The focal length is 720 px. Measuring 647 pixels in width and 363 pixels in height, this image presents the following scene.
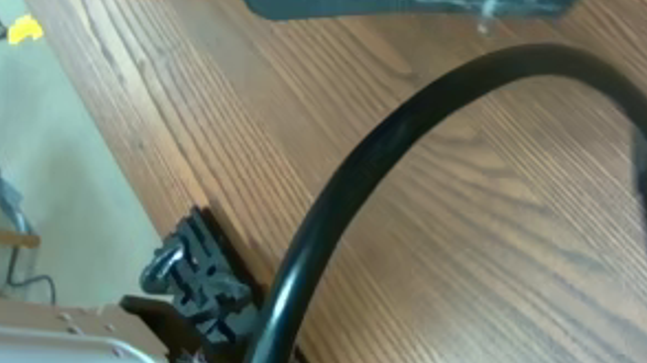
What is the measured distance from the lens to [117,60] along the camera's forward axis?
69.9 centimetres

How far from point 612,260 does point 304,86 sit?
0.848ft

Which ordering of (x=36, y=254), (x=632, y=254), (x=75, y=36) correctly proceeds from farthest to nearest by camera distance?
(x=36, y=254) → (x=75, y=36) → (x=632, y=254)

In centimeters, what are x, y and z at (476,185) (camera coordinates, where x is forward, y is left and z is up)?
(48.3, -10.0, -0.2)

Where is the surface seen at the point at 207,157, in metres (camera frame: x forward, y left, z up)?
(0.616, 0.101, 0.021)

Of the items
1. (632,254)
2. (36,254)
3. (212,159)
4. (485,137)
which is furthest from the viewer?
(36,254)

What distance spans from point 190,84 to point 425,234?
266mm

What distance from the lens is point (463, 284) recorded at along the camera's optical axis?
1.580 ft

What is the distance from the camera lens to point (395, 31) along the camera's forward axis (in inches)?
20.86

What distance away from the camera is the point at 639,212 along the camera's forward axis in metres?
0.430

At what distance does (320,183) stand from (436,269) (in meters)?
0.114

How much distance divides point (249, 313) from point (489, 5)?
0.419m

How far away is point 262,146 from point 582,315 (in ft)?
0.890

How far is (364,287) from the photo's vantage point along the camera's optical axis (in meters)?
0.519

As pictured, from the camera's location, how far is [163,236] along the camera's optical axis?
635mm

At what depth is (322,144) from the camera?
554 millimetres

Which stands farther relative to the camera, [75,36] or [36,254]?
[36,254]

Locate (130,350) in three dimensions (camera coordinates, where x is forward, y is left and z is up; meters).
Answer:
(0.372, 0.101, -0.089)

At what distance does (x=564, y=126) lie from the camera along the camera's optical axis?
458 mm

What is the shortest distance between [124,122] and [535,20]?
39.4 cm

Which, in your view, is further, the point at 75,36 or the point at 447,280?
the point at 75,36

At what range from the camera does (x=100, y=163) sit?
1.949 meters
